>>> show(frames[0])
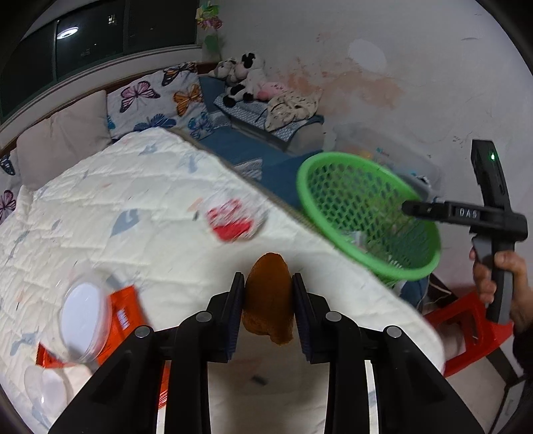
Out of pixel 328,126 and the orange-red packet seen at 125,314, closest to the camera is the orange-red packet seen at 125,314.
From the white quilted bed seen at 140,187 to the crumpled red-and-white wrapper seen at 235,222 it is 183 millimetres.
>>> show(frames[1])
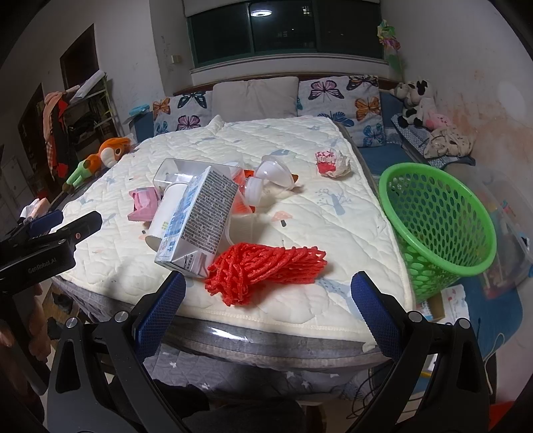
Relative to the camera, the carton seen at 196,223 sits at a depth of 179 millimetres.
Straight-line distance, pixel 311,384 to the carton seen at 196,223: 464 millimetres.
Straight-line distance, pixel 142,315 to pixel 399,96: 1601 millimetres.
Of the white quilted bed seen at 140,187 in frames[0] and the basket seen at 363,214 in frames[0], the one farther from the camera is the basket.
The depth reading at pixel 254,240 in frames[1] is 258 millimetres.
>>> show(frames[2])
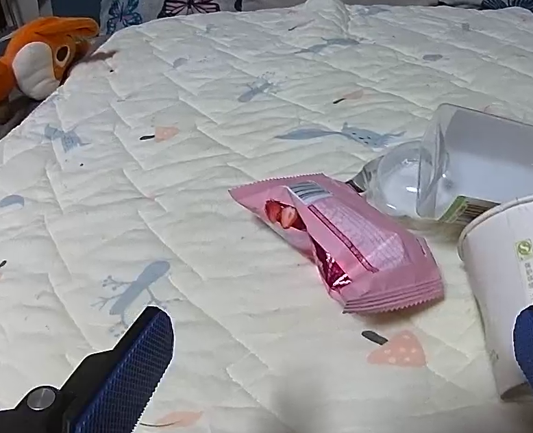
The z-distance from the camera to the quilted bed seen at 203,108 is 408 millimetres.
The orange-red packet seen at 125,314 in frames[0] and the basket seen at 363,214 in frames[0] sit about 466 millimetres from each other.
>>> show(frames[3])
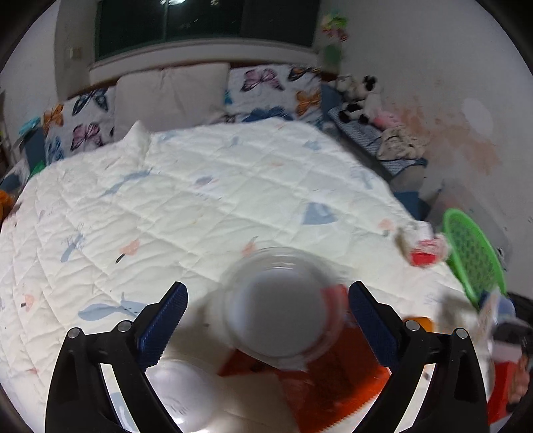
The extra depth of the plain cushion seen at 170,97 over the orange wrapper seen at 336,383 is 634 millimetres.
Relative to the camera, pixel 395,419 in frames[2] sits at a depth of 171 millimetres.
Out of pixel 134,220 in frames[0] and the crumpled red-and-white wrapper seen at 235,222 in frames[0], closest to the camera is the crumpled red-and-white wrapper seen at 235,222 in frames[0].
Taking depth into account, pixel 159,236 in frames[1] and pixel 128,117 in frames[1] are 1932 millimetres apart.
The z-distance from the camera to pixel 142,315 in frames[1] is 64 millimetres.
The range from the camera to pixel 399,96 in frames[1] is 1025 millimetres.
